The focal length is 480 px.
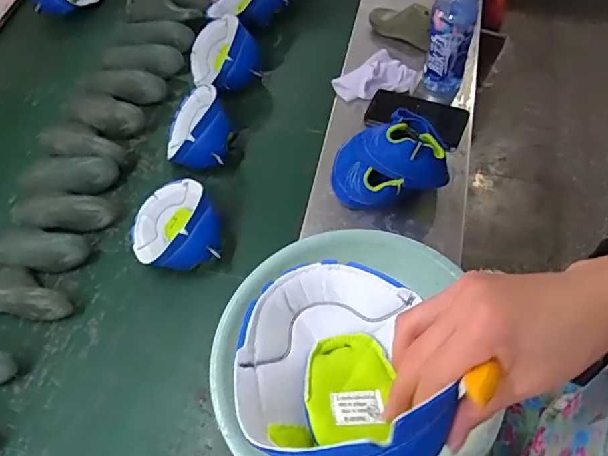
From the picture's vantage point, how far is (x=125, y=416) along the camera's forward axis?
62.6 cm

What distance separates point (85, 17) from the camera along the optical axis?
3.532 feet

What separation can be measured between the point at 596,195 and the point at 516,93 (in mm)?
496

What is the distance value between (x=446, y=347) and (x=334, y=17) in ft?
2.96

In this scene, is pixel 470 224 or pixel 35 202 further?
pixel 470 224

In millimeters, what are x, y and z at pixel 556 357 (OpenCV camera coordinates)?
(137, 71, 251)

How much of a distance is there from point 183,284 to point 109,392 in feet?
0.59

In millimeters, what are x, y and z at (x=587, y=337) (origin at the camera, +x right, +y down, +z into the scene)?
(153, 60, 250)

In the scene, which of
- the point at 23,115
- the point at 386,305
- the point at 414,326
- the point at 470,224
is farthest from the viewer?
the point at 470,224

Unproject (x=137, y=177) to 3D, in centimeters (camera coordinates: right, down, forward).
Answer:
(-29.1, -8.6, 85.1)

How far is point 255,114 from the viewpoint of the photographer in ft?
2.96

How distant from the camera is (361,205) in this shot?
72.9 centimetres

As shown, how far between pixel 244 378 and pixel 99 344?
464mm

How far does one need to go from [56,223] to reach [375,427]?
26.94 inches

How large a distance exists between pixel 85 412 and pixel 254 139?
1.703ft

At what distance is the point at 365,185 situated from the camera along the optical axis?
70.0 cm

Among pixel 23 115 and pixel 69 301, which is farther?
pixel 23 115

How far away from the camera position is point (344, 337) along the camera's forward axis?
34.6 centimetres

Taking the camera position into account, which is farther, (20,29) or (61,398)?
(20,29)

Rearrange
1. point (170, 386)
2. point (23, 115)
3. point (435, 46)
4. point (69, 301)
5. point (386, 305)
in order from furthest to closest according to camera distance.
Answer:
point (23, 115) > point (435, 46) > point (69, 301) > point (170, 386) > point (386, 305)

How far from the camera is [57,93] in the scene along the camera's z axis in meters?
0.96

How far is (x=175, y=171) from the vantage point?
2.743 ft

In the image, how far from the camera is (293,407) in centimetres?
31.0
